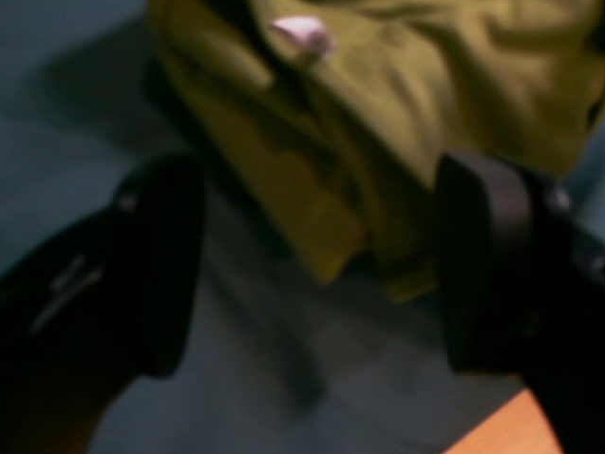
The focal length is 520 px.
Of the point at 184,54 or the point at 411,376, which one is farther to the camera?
the point at 411,376

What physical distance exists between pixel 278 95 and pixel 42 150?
0.301ft

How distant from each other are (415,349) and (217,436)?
8.8 centimetres

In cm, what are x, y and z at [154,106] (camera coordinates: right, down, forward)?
(-5.7, -4.7, 20.7)

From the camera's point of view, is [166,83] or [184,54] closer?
[184,54]

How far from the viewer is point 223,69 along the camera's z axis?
16.5 centimetres

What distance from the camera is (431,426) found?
8.38 inches

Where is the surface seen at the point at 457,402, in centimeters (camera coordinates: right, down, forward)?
(6.7, 7.6, 21.8)

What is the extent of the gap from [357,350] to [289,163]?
83mm

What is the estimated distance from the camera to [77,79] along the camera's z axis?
201mm

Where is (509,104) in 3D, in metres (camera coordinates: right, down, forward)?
(0.072, -0.043, 0.175)

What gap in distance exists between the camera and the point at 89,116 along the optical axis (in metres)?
0.200

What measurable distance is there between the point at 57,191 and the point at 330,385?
0.411 feet

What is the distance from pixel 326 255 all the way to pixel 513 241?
0.112 meters

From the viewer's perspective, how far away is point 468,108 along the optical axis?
0.577 ft

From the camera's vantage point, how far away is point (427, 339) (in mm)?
220

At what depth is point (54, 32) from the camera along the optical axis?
0.666 feet

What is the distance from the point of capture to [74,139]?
19.6 centimetres

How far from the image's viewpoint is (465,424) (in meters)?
0.217
